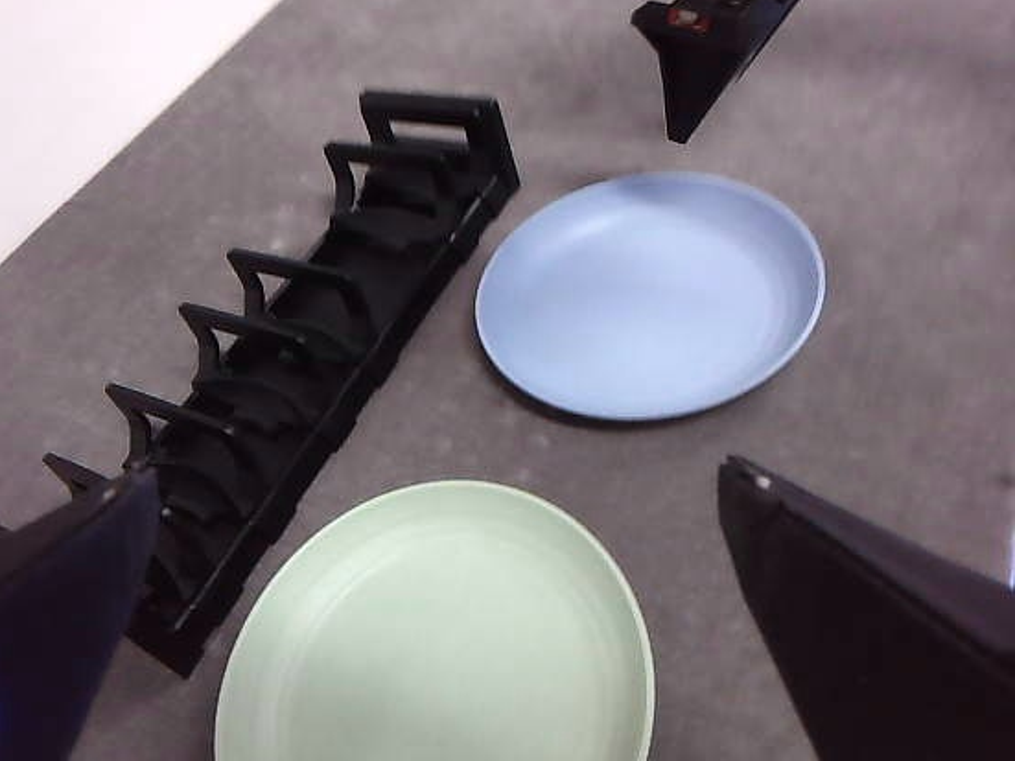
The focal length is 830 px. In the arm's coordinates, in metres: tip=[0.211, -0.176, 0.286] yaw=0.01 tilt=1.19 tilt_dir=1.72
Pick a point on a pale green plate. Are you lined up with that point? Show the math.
Pale green plate: pixel (452, 623)
Where the gripper would land, going straight down: below the image
Error right in the image ~ -0.082 m
Error up in the image ~ 0.114 m
Image right, in the arm's axes = (cos(yaw), sin(yaw)) = (cos(0.01), sin(0.01)) = (1.000, 0.010)
Image up, in the arm's axes = (-sin(yaw), cos(yaw)) = (-0.010, 1.000)
Move = error right * image right + error up * image up = -0.082 * (1.000, 0.010) + 0.114 * (-0.010, 1.000) = (-0.083, 0.113) m
Goal = tip + move = (0.211, -0.176) + (-0.083, 0.113) = (0.128, -0.063) m
Length of the move = sqrt((-0.083)**2 + 0.113**2) = 0.140 m
Lined up (within 0.02 m)? 0.140 >= 0.02, so no
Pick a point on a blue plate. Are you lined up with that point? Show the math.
Blue plate: pixel (653, 295)
Where the gripper would land, going straight down: below the image
Error right in the image ~ 0.050 m
Error up in the image ~ 0.304 m
Image right, in the arm's axes = (cos(yaw), sin(yaw)) = (cos(0.01), sin(0.01)) = (1.000, 0.010)
Image up, in the arm's axes = (-sin(yaw), cos(yaw)) = (-0.010, 1.000)
Move = error right * image right + error up * image up = 0.050 * (1.000, 0.010) + 0.304 * (-0.010, 1.000) = (0.047, 0.304) m
Goal = tip + move = (0.211, -0.176) + (0.047, 0.304) = (0.258, 0.128) m
Length of the move = sqrt(0.047**2 + 0.304**2) = 0.308 m
Lined up (within 0.02 m)? 0.308 >= 0.02, so no
